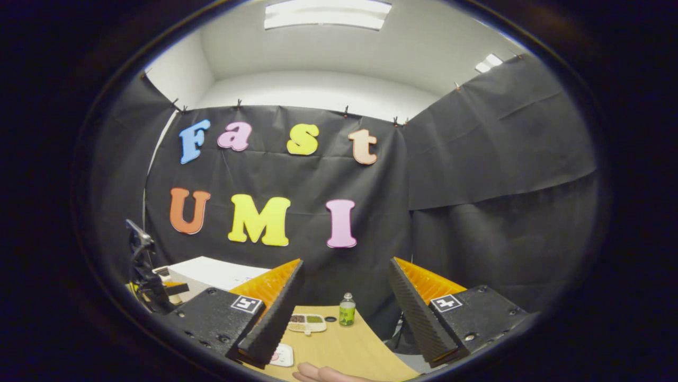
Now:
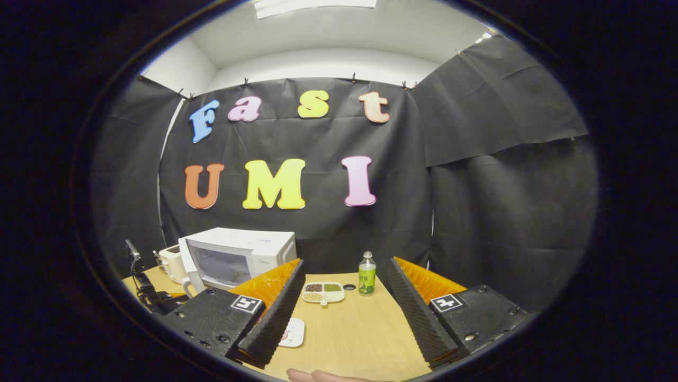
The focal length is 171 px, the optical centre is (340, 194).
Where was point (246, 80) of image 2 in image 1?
[239, 102]
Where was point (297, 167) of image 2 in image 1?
[283, 206]
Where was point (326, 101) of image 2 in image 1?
[316, 137]
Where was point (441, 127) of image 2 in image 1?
[427, 171]
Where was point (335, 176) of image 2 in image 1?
[318, 218]
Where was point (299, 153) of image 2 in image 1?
[284, 191]
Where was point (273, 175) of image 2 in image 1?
[258, 211]
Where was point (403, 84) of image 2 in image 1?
[395, 120]
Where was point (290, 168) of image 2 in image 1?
[275, 206]
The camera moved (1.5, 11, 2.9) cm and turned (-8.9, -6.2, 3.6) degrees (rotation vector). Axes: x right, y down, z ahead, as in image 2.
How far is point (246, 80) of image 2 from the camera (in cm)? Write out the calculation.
Same point in image 1: (239, 102)
Lens distortion: too large to triangulate
Depth: about 81.8 cm
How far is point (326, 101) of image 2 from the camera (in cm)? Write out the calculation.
Same point in image 1: (316, 137)
Lens distortion: too large to triangulate
Depth: about 93.0 cm
